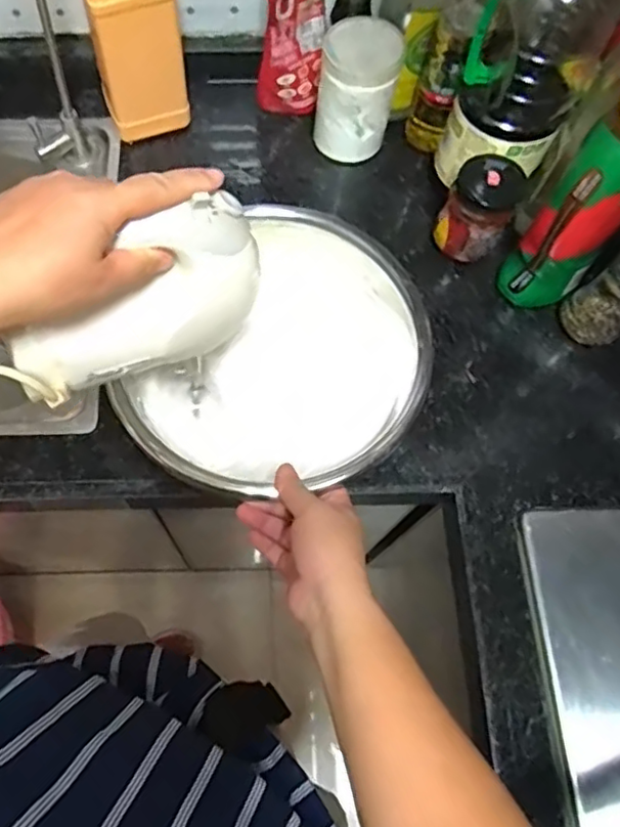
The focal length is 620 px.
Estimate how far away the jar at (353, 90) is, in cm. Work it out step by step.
Edge pixels: (368, 17), (349, 164)
Real size ≈ 16.4 cm
Size in the image = √((368 - 349)² + (164 - 17)²) = 148 px
Distance from the camera = focal length · real size / size in the image = 620 · 16.4 / 148 = 68.7 cm
